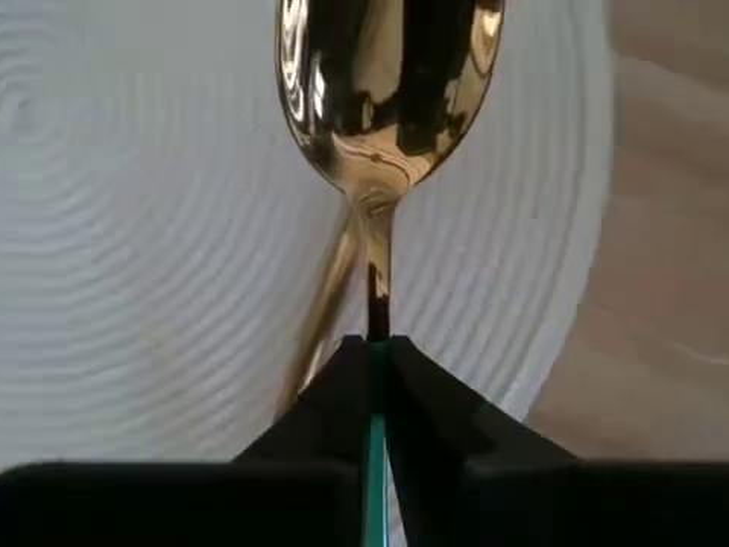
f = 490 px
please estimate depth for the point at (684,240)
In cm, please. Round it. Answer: About 16 cm.
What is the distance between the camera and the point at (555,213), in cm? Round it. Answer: 16 cm from the camera.
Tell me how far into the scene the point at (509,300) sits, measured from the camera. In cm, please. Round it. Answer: It's about 16 cm away.
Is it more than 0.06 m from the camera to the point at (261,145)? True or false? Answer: true
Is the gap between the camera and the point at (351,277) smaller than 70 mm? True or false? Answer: false
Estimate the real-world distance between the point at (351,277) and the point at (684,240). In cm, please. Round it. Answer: Roughly 10 cm.
